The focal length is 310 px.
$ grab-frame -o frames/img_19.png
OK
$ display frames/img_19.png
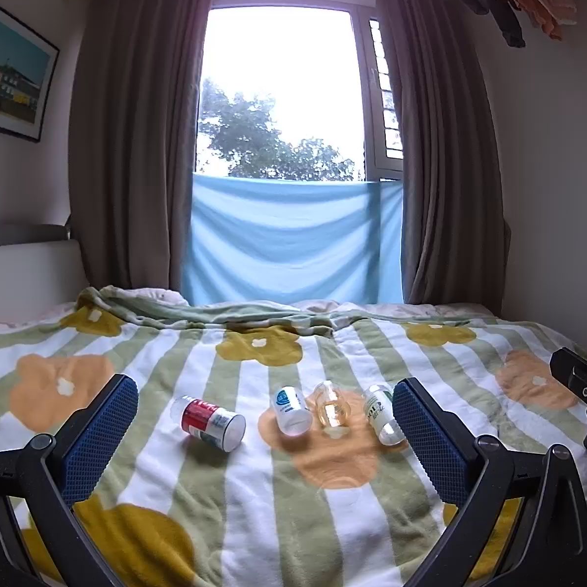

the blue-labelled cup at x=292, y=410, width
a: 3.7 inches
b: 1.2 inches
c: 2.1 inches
c: 2.1 inches
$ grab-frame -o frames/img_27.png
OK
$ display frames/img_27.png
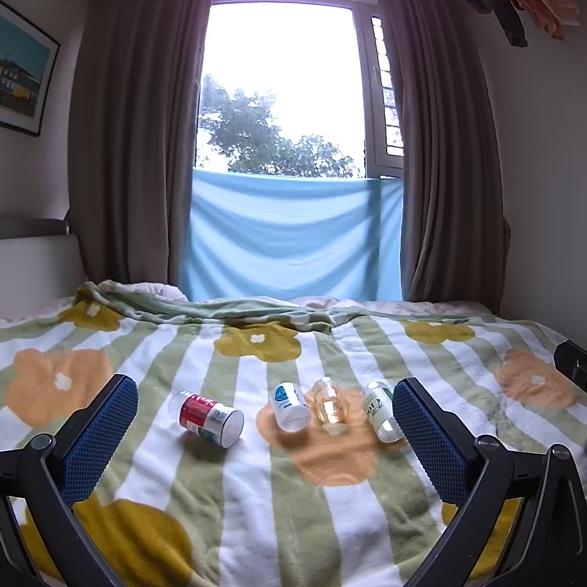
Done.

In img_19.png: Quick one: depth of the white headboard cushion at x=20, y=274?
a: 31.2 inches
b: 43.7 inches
a: 31.2 inches
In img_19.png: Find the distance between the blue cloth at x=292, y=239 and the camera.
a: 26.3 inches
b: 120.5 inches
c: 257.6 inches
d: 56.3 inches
d: 56.3 inches
